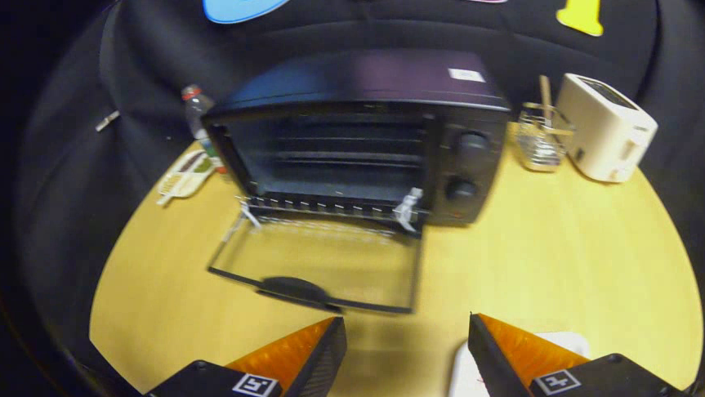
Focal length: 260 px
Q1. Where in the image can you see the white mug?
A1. I don't see any white mug in this image.

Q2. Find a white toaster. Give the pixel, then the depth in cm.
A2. (607,127), 22.7 centimetres

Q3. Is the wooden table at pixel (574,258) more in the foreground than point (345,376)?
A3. no

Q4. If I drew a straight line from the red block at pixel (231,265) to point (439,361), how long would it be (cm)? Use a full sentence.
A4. I can't tell, because I don't see any red block.

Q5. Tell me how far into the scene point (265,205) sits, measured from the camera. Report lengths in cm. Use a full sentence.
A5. From the look of it, point (265,205) is 34.3 centimetres from the camera.

